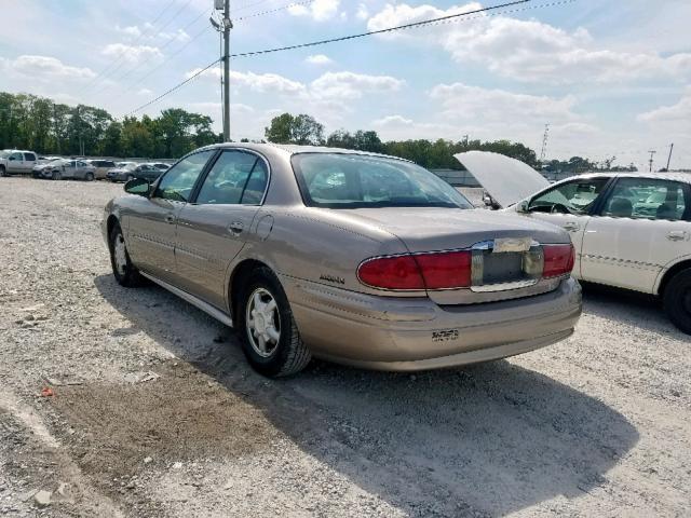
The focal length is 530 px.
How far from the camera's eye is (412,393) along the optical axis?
329cm

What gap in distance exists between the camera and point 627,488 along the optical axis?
243 cm

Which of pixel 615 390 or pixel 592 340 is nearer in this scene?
pixel 615 390

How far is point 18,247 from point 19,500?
6.35m

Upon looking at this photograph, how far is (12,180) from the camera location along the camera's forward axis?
28.1 metres

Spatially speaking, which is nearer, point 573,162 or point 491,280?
point 491,280

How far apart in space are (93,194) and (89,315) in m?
17.4

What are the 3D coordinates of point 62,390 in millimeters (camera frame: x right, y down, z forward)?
(-1667, 772, 3105)

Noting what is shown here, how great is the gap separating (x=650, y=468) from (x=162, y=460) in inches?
93.4

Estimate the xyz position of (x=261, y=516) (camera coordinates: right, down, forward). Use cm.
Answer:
(-34, 104, 212)

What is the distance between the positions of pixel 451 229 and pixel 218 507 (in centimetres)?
173

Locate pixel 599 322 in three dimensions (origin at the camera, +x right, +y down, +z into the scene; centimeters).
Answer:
(248, 62, 516)

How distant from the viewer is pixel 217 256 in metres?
3.68

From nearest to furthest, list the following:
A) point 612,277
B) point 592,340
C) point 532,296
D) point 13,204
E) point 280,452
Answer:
point 280,452
point 532,296
point 592,340
point 612,277
point 13,204

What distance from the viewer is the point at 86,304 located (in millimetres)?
4852

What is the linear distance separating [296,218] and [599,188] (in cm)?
420

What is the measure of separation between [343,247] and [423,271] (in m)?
0.43

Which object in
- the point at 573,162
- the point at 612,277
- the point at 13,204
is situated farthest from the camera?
the point at 573,162

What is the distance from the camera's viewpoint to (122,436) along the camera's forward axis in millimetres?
2646

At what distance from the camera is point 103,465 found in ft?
7.86

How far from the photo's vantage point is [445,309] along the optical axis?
271 cm

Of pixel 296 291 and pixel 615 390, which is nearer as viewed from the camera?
pixel 296 291

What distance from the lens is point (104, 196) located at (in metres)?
18.8
